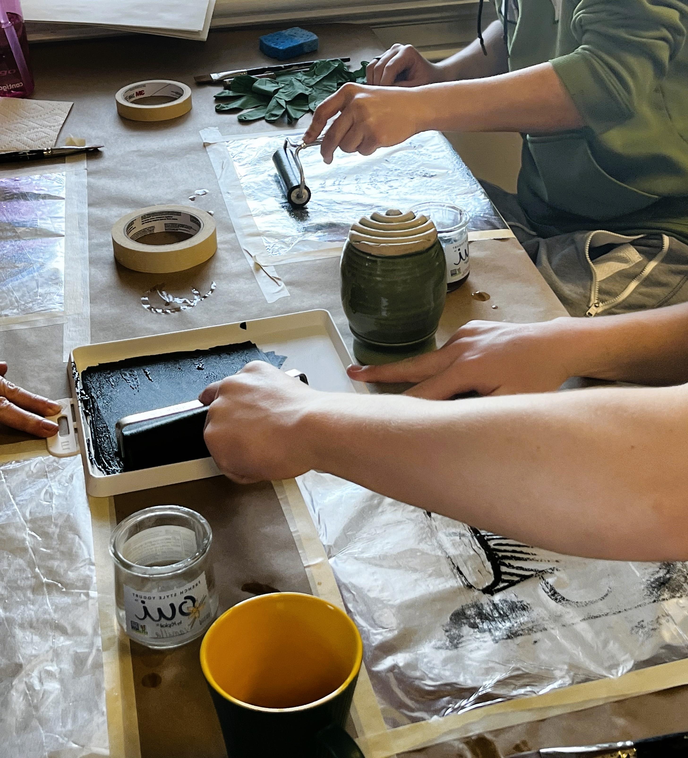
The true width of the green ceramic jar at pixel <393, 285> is 3.4 in.
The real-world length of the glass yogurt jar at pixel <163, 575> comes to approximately 3.7 in.
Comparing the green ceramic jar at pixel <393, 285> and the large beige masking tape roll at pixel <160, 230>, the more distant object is the large beige masking tape roll.
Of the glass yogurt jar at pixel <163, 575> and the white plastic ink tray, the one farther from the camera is the white plastic ink tray.
